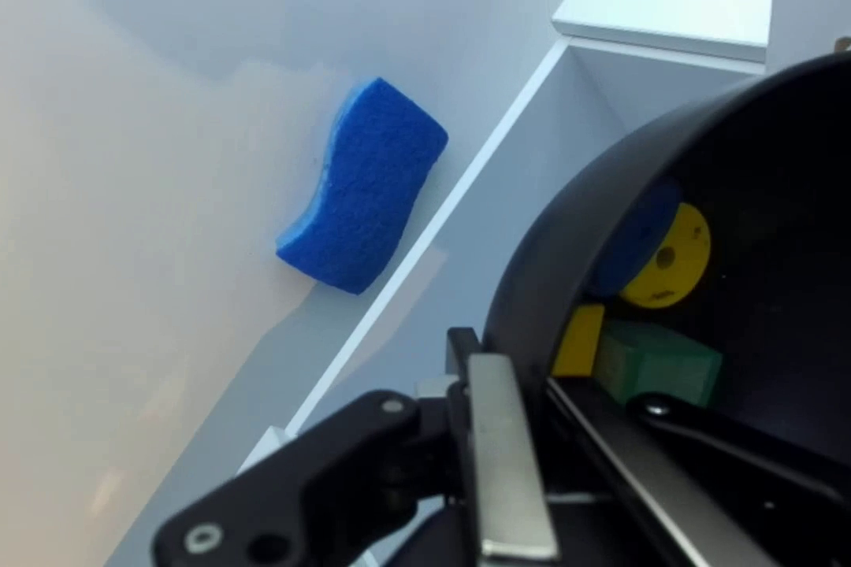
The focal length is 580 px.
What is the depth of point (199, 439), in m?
0.36
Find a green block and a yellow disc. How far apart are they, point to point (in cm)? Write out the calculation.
Green block: pixel (652, 361), depth ≈ 16.6 cm
Yellow disc: pixel (666, 280), depth ≈ 18.4 cm
Offset across the image ≈ 2.7 cm
Depth offset = 18.4 - 16.6 = 1.8 cm
Distance = sqrt(offset across the image^2 + depth offset^2) = sqrt(2.7^2 + 1.8^2) = 3.2 cm
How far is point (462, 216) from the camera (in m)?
0.30
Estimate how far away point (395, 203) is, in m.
0.33
